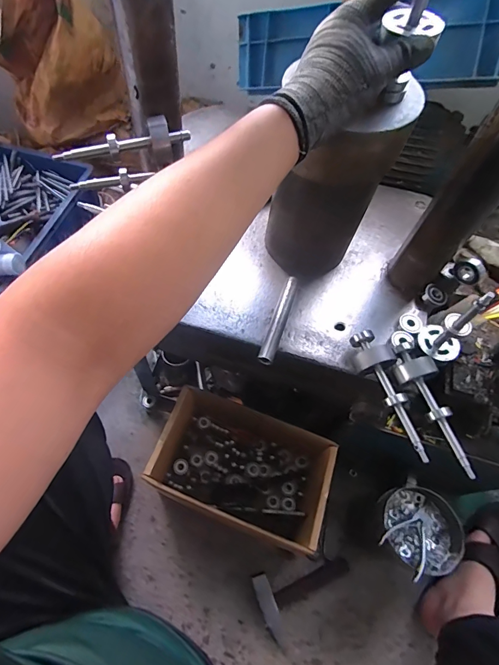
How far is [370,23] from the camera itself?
0.317 meters

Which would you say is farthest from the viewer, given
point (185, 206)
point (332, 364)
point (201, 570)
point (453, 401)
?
point (201, 570)

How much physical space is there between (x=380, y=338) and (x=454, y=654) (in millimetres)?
437

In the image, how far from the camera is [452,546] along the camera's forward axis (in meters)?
0.689

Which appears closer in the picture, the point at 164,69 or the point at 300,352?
the point at 164,69

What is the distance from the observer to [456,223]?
1.612 ft

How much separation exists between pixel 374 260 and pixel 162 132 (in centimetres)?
37.8

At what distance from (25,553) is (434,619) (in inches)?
28.40

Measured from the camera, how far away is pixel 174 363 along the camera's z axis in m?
0.895

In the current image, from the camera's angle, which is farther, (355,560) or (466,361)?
(355,560)

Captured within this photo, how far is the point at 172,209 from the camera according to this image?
0.786 feet

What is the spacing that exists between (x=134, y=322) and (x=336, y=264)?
1.429ft

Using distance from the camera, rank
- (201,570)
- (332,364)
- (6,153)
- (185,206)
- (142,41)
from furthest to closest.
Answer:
(6,153)
(201,570)
(332,364)
(142,41)
(185,206)

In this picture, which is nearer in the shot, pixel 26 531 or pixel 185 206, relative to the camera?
pixel 185 206

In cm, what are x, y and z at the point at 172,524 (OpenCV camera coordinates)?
(-16.7, 40.6, 82.2)

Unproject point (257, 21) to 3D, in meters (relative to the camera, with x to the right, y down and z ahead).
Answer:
(0.013, -0.534, 0.626)

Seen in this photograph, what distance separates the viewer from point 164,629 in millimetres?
435

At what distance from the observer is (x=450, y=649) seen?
0.588m

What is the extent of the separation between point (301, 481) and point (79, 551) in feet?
1.675

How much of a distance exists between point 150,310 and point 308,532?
0.581 meters

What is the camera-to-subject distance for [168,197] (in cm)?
24.4

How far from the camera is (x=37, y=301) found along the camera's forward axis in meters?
0.197

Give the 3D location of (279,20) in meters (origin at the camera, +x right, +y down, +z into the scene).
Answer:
(0.050, -0.530, 0.622)
